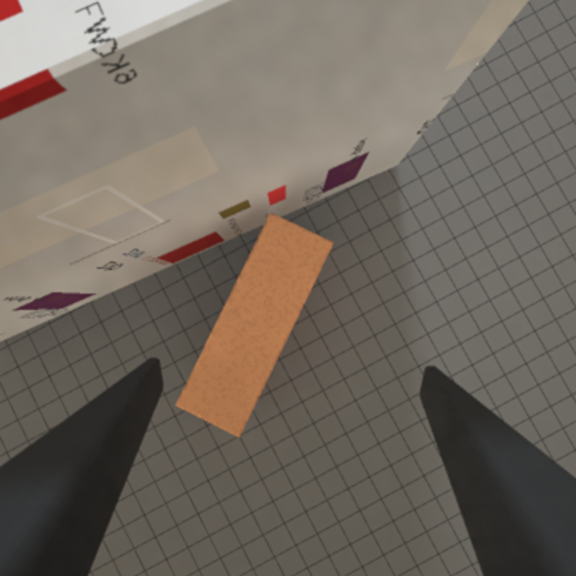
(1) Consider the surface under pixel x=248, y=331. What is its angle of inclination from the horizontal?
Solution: 0°.
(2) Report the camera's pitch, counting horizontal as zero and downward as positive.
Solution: 88°.
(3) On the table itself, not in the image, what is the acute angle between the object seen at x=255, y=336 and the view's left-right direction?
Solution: 64°.
